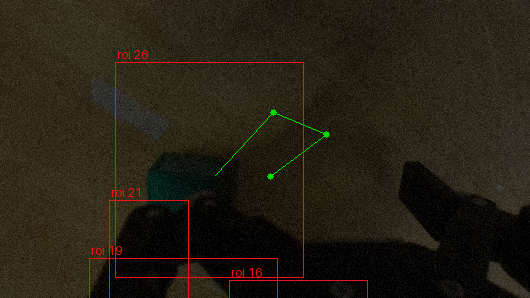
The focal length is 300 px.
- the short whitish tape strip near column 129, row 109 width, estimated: 13 millimeters
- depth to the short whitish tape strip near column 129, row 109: 156 millimeters
